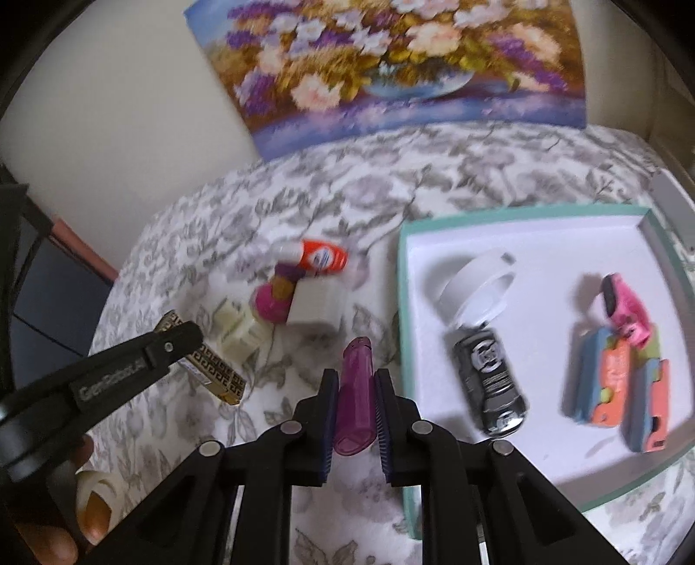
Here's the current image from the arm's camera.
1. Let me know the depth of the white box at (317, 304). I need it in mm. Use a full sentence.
Measured from the camera, the white box at (317, 304) is 213 mm away.
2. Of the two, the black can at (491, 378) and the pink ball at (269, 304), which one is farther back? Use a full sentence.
Out of the black can at (491, 378) and the pink ball at (269, 304), the one further from the camera is the pink ball.
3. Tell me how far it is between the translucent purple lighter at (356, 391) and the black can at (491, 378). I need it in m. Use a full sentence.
A string stretched from the translucent purple lighter at (356, 391) to the black can at (491, 378) would measure 0.084 m.
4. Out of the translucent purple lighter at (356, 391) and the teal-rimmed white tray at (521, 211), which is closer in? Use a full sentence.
Of the translucent purple lighter at (356, 391) and the teal-rimmed white tray at (521, 211), the camera is closer to the translucent purple lighter.
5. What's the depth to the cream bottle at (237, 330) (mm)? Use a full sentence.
The cream bottle at (237, 330) lies at roughly 226 mm from the camera.
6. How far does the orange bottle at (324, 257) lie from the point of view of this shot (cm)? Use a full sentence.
From where the picture was taken, the orange bottle at (324, 257) is about 23.1 cm away.
